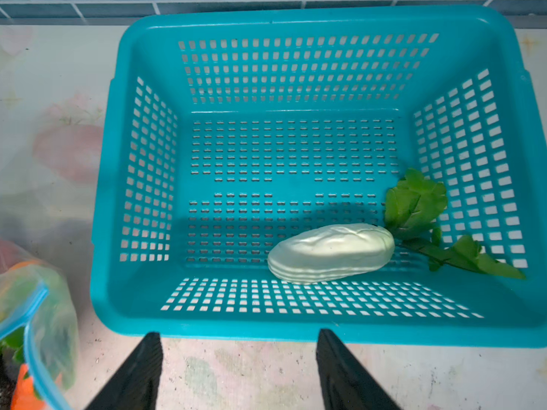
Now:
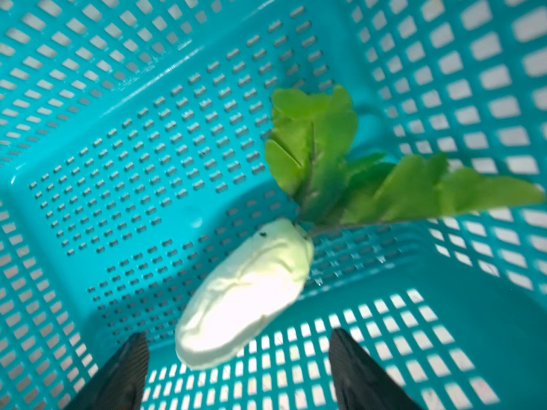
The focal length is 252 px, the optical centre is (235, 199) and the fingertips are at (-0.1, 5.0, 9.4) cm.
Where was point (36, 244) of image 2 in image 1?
[177, 156]
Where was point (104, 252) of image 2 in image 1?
[220, 183]
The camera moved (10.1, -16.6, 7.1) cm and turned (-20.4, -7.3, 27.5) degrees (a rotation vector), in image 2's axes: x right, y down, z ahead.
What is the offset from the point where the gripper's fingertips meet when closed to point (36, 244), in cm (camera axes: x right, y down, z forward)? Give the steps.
Same point in image 1: (177, 156)
Lens distortion: small
With the camera's turn undone = (177, 156) rotated by (20.4, 7.3, -27.5) degrees = (168, 88)
Shift in y = 88 - 244 = -156 px
Pixels from centre = 88 - 199 = -111 px
Depth = (focal length * move down - pixels from centre * move ahead) / shift = (252 * (-16.6) - (-111) * 7.1) / (-156) = (-4183.2 - (-788.1)) / (-156) = -3395.1 / (-156) = 21.8 cm
Right of the camera ~ -17.3 cm
Down from the camera ~ 3.6 cm
Offset = (right, down, depth) - fingertips = (-17.3, 3.6, 21.8) - (-0.1, 5.0, 9.4) = (-17.2, -1.4, 12.4) cm
Between the fingers? no
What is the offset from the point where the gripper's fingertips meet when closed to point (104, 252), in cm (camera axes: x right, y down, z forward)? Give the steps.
Same point in image 1: (220, 183)
Lens distortion: small
With the camera's turn undone = (220, 183) rotated by (20.4, 7.3, -27.5) degrees = (223, 92)
Shift in y = 92 - 252 = -160 px
Pixels from centre = 92 - 199 = -107 px
Depth = (focal length * move down - pixels from centre * move ahead) / shift = (252 * (-16.6) - (-107) * 7.1) / (-160) = (-4183.2 - (-759.7)) / (-160) = -3423.5 / (-160) = 21.4 cm
Right of the camera ~ -11.2 cm
Down from the camera ~ 4.2 cm
Offset = (right, down, depth) - fingertips = (-11.2, 4.2, 21.4) - (-0.1, 5.0, 9.4) = (-11.1, -0.8, 12.0) cm
Between the fingers? no
